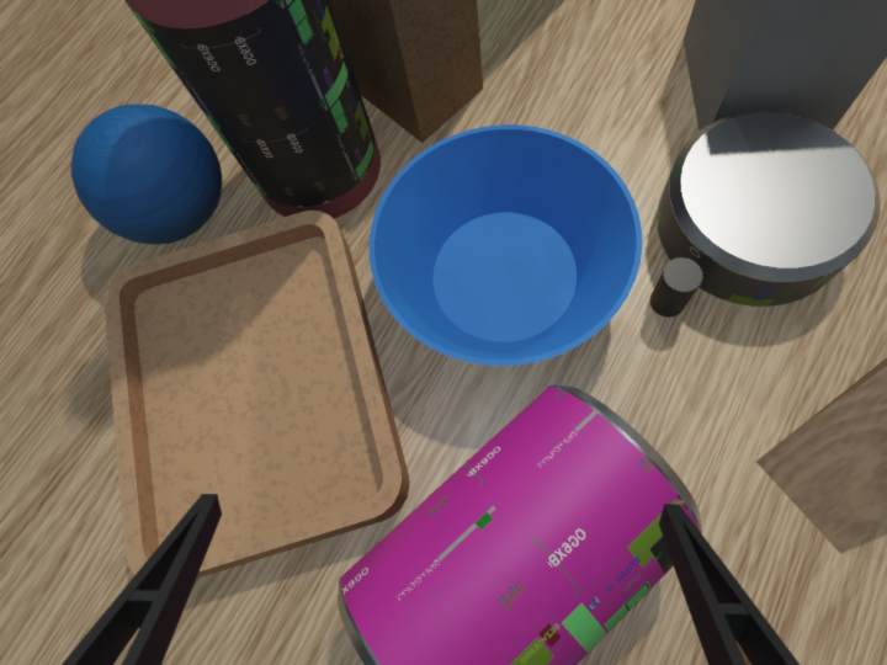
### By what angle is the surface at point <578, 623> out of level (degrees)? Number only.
45

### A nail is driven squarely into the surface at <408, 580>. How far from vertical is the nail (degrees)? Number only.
29

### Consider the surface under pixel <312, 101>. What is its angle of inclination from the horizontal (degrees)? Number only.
90

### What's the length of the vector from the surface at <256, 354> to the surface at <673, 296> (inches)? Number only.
7.5

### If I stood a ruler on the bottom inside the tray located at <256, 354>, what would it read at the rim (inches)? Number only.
0.5

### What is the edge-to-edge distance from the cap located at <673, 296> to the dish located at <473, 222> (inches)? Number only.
0.6

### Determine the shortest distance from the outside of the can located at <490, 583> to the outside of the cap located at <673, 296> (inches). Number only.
2.6

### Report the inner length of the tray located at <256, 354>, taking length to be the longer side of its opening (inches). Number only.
5.3

